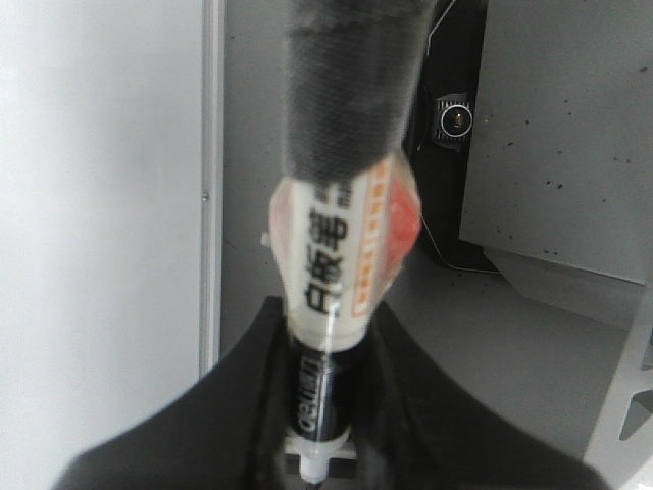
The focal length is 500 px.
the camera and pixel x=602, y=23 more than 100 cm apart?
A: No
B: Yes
A
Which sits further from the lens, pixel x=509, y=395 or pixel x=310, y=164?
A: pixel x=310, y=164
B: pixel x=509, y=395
B
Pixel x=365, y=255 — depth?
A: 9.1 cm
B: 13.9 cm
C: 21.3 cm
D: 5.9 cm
A
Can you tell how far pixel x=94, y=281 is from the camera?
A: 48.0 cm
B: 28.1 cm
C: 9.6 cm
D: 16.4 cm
B
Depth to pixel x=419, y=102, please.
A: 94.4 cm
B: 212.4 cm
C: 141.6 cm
A
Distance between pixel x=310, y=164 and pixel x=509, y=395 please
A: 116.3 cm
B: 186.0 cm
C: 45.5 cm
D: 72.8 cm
A
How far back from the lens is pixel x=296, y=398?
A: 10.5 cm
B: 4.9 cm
A
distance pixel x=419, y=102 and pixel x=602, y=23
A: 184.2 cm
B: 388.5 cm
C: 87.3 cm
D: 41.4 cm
D
